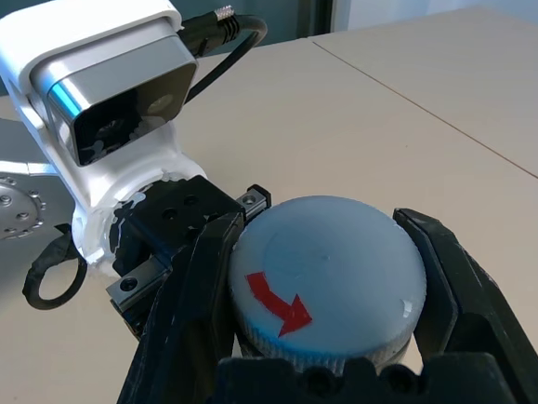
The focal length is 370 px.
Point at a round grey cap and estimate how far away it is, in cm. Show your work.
Location: (328, 286)
Edges: (229, 268), (425, 300)
Span in the image = sqrt((425 - 229)^2 + (300 - 268)^2) = 199 px
True span ≈ 4.9 cm
Distance from the camera = focal length * true span / span in the image = 370 * 4.9 / 199 = 9.1 cm
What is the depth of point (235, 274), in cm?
9.2
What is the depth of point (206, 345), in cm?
8.1
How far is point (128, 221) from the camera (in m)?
0.13
